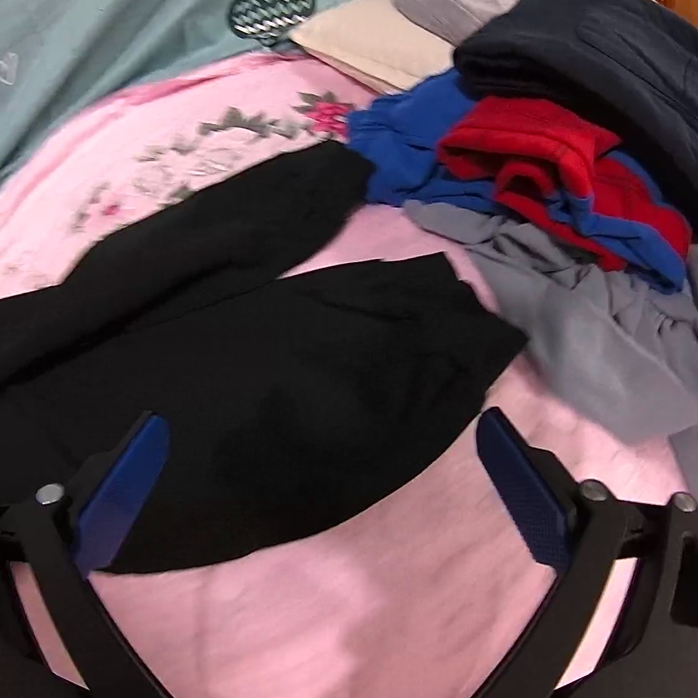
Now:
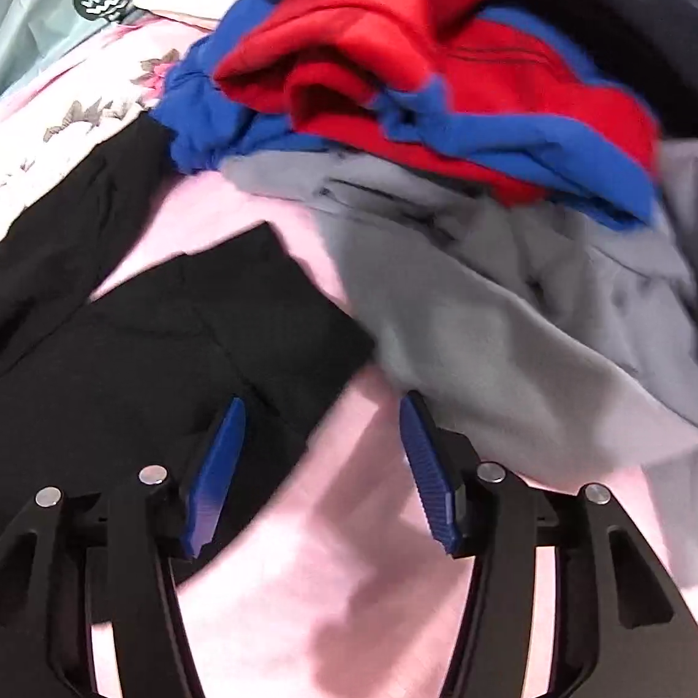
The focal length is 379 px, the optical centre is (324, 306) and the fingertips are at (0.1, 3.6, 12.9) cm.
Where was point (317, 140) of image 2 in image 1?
[492, 207]
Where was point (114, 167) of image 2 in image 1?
[312, 177]
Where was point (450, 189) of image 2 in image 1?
[568, 254]
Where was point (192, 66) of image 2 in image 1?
[383, 119]
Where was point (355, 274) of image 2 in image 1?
[505, 299]
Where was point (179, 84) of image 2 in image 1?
[370, 130]
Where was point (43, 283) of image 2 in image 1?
[245, 249]
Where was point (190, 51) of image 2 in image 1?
[375, 104]
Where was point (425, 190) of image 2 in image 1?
[557, 253]
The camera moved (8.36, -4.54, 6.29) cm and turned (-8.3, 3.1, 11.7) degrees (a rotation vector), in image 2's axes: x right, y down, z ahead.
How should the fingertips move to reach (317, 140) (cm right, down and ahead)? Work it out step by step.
Match in image 1: (492, 207)
Lens distortion: too large to triangulate
Depth by eye ≈ 16.7 cm
Right of the camera ≈ -0.3 cm
Down from the camera ≈ -7.8 cm
From the fingertips = (right, down, depth) − fingertips = (-0.3, -7.8, 16.7) − (0.1, 3.6, 12.9) = (-0.4, -11.4, 3.8) cm
Between the fingers? no
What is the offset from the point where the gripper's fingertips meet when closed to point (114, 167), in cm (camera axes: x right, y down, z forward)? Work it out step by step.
Match in image 1: (312, 177)
Lens distortion: too large to triangulate
Depth by eye ≈ 20.2 cm
Right of the camera ≈ -13.3 cm
Down from the camera ≈ -8.8 cm
From the fingertips = (right, down, depth) − fingertips = (-13.3, -8.8, 20.2) − (0.1, 3.6, 12.9) = (-13.4, -12.4, 7.3) cm
Between the fingers? no
